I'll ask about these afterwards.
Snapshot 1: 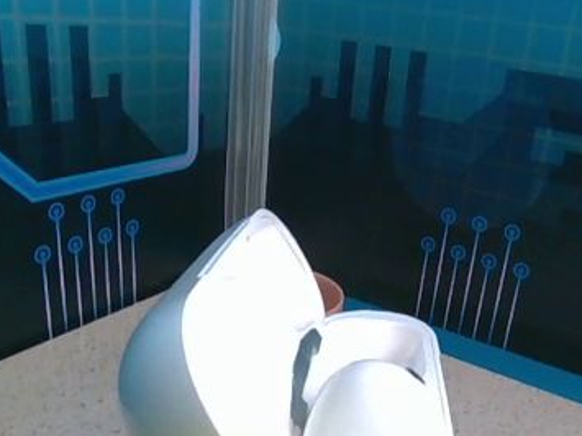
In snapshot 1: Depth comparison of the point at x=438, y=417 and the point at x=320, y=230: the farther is the point at x=320, y=230.
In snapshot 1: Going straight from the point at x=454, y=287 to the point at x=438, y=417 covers 67.3 centimeters.
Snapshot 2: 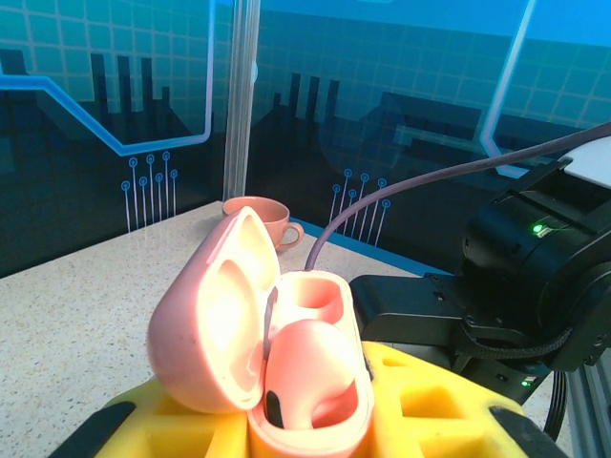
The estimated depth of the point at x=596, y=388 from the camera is 47.5 centimeters.
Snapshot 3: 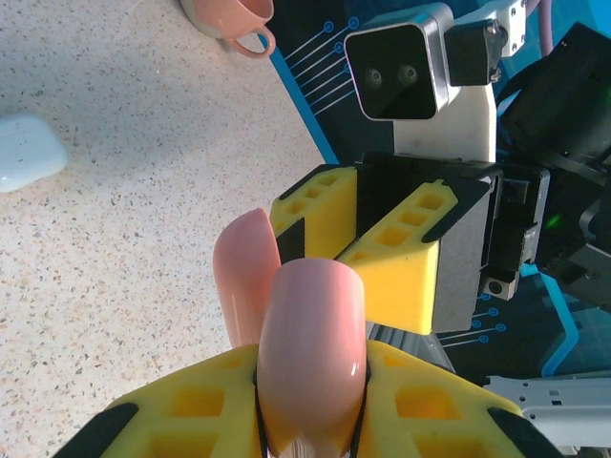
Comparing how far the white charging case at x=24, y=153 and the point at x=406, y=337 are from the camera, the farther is the point at x=406, y=337.
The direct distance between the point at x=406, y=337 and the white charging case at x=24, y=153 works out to 60.3 centimeters.
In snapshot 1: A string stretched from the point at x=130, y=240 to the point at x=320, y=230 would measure 23.0 centimeters.
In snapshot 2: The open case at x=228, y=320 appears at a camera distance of 6.6 centimeters.
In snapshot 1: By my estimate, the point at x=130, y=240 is 72.3 centimeters from the camera.
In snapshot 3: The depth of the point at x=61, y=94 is 29.6 centimeters.
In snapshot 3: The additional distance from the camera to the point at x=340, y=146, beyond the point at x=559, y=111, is 50.0 centimeters.
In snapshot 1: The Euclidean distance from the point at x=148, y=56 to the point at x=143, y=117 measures 6.3 centimeters.
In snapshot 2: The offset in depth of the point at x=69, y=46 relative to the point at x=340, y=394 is 44.1 centimeters.
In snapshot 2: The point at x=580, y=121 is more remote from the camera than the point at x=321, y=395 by 49.5 centimeters.
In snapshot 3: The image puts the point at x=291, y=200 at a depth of 16.9 centimeters.
